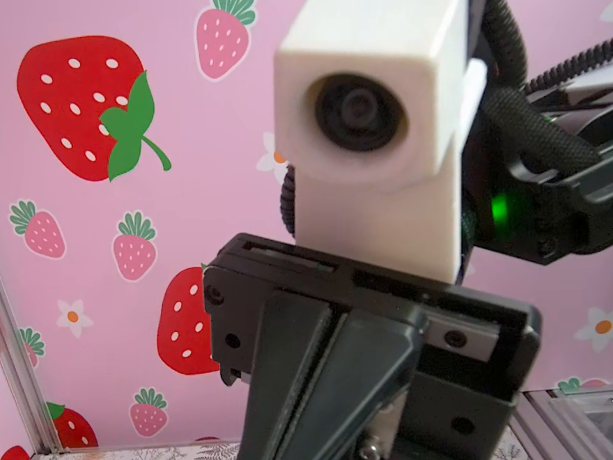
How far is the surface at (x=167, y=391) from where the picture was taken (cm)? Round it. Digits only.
70
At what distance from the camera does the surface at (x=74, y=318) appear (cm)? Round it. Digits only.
67
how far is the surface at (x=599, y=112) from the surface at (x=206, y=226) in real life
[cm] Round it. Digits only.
48
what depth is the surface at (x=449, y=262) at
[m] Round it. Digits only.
0.15
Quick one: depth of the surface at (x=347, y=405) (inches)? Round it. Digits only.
5
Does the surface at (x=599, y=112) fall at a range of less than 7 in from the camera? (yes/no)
no
